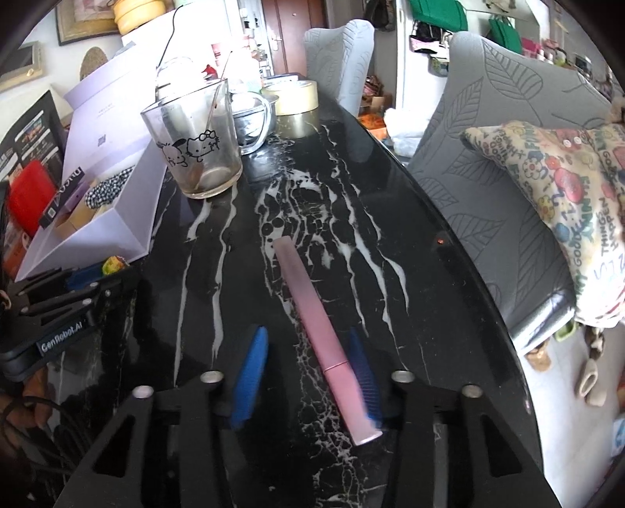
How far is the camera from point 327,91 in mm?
501

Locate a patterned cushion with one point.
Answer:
(566,203)

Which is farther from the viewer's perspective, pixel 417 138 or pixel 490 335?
pixel 417 138

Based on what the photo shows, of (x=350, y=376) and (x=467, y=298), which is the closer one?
(x=350, y=376)

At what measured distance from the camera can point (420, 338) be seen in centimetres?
12.4

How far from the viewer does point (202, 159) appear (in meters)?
0.18

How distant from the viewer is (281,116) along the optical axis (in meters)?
0.36

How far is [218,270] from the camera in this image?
168 millimetres

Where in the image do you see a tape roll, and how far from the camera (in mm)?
[291, 98], 337 mm

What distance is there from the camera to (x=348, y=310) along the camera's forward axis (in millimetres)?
140

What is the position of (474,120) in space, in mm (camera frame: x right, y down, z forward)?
(264, -231, 259)

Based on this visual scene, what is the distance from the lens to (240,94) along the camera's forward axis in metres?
0.18

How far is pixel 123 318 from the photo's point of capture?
14.9 cm

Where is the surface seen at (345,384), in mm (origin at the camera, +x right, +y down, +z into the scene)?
(18, 55, 102)

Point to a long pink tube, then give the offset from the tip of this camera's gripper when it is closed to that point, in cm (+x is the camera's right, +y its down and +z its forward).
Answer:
[313,313], offset (0.2, -1.2, -0.2)

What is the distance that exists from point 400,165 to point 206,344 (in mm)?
248

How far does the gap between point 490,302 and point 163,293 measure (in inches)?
9.37

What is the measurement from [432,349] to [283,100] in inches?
16.30

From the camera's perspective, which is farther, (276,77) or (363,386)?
(276,77)

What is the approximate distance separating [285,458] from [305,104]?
46.0cm
